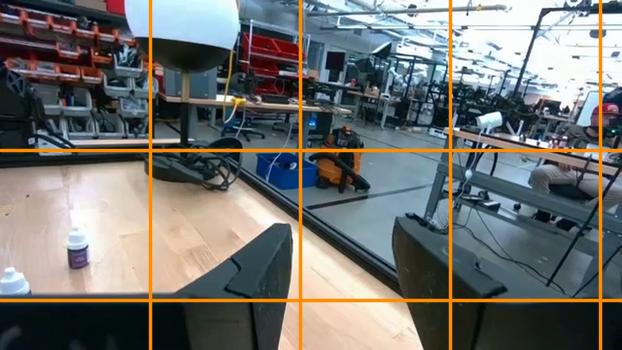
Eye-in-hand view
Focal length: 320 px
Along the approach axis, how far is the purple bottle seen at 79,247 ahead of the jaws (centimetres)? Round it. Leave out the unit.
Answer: 19
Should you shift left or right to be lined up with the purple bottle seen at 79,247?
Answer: left
